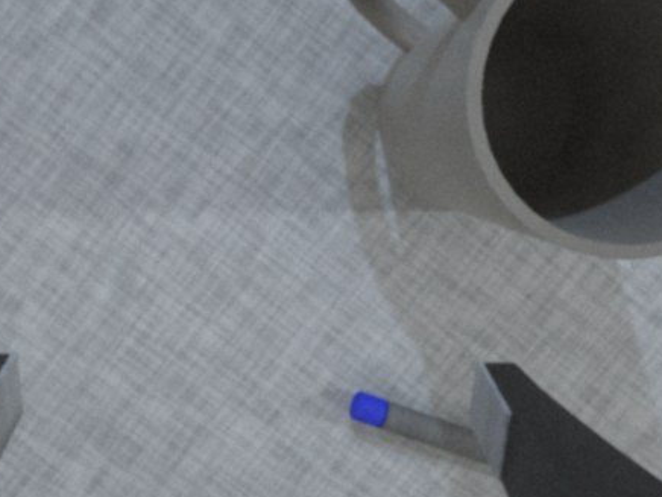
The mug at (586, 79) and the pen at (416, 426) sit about 13 centimetres from each other.
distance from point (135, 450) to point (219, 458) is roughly 3 centimetres
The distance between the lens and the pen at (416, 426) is 26 centimetres.
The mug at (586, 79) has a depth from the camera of 23 centimetres.
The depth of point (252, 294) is 25 centimetres.
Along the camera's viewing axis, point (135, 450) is 26 centimetres out.
